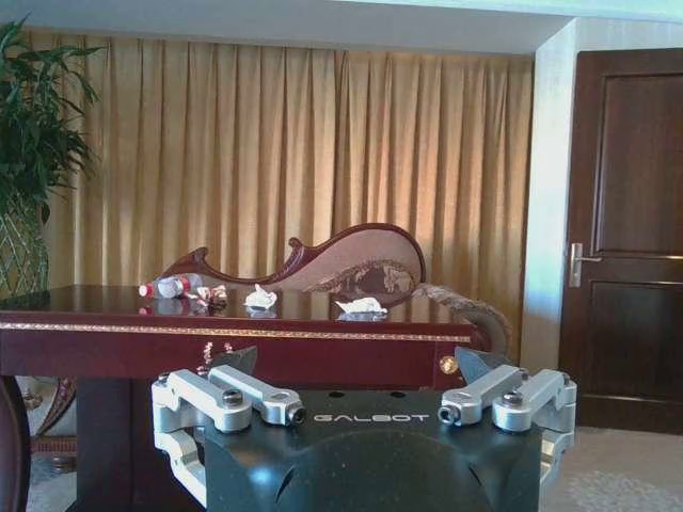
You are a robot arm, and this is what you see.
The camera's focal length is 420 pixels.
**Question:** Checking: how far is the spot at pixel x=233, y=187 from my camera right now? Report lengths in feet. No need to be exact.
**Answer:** 10ft

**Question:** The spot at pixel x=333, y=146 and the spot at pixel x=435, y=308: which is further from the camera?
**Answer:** the spot at pixel x=333, y=146

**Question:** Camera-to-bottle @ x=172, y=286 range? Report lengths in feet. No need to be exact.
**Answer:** 4ft

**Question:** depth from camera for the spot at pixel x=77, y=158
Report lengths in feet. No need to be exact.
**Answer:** 9ft

